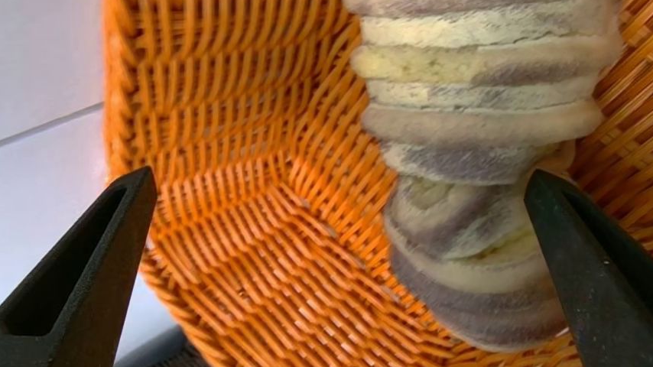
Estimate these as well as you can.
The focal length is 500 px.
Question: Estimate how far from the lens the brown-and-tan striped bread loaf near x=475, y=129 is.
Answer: Roughly 12.0 centimetres.

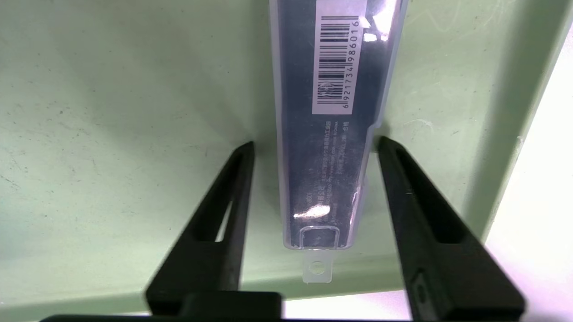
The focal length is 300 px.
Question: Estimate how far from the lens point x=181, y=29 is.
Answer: Roughly 9.5 centimetres.

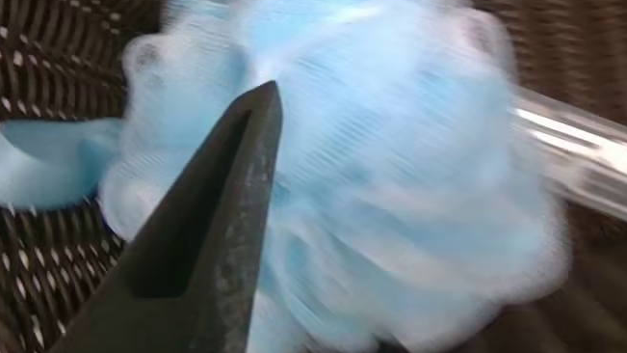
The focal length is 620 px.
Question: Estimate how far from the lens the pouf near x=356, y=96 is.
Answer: Roughly 17.0 centimetres.

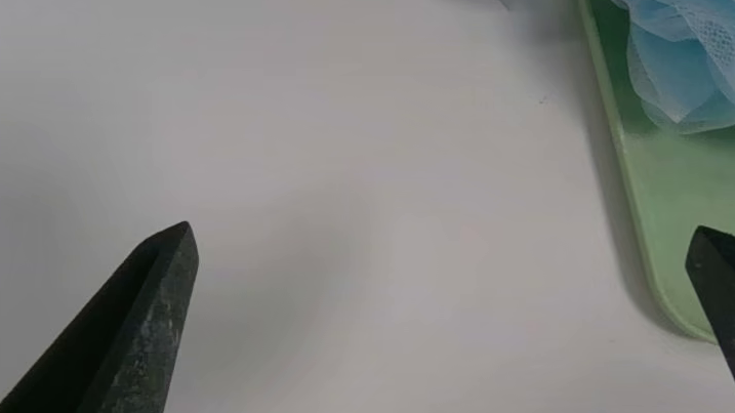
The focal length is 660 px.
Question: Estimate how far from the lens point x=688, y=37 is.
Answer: Roughly 22.6 centimetres.

